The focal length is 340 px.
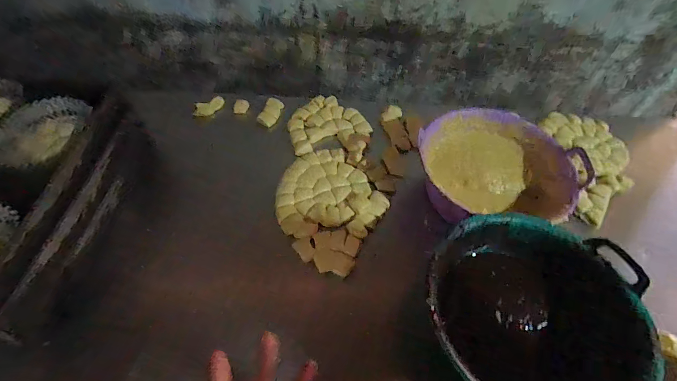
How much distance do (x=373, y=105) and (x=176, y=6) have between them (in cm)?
67.1

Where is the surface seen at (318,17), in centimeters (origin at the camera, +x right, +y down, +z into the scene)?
(-5.8, -50.4, 98.2)

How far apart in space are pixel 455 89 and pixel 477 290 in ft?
2.641

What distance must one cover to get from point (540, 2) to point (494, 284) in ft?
2.833

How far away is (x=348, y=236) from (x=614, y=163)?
631mm

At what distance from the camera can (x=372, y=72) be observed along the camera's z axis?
113.0 centimetres

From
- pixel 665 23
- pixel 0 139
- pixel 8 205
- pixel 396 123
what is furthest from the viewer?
pixel 665 23

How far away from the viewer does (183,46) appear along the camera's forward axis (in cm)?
102.5

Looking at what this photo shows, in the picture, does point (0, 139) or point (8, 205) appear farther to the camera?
point (0, 139)

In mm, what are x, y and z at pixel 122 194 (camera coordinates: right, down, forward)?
(-426, 8, 665)

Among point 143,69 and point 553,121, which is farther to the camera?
point 143,69

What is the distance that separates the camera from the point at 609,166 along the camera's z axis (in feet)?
2.468

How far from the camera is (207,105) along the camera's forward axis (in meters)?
0.807

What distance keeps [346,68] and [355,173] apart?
0.540 m

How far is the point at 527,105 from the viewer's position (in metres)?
1.231

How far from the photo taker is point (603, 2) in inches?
37.29

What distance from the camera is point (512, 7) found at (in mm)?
981

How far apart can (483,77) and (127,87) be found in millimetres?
1155

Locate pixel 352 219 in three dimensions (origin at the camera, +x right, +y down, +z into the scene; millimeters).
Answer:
(27, 56, 658)

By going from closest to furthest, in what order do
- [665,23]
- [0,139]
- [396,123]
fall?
[0,139] → [396,123] → [665,23]

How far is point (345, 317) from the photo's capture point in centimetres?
58.5

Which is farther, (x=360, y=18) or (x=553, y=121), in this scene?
(x=360, y=18)

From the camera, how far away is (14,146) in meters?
0.578
